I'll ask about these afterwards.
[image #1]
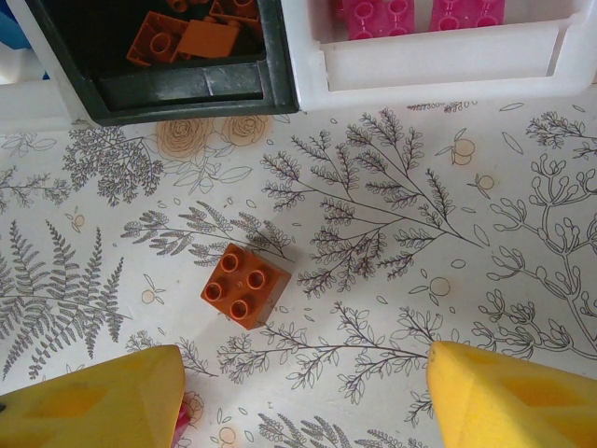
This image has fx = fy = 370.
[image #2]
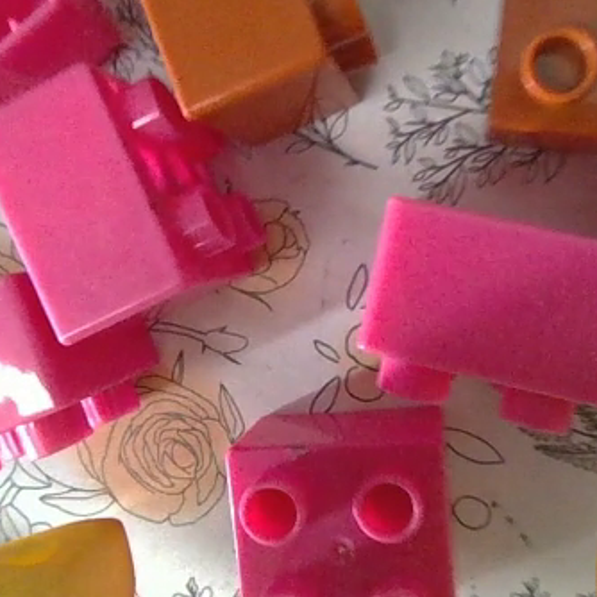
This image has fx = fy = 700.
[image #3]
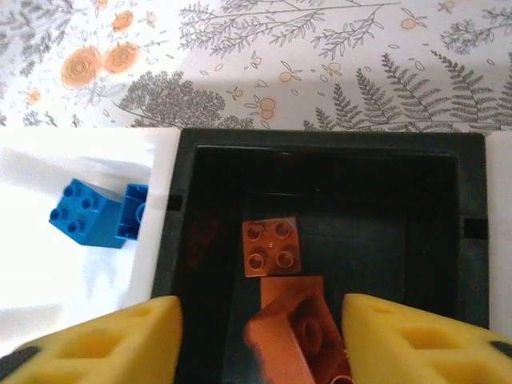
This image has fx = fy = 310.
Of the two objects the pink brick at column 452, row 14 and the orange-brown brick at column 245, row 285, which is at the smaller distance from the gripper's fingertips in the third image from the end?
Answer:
The orange-brown brick
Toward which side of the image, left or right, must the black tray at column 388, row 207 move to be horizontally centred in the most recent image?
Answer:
Left
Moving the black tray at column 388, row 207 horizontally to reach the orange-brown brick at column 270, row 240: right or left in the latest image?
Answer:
Left
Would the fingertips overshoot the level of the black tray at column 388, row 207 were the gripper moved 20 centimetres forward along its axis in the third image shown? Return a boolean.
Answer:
True
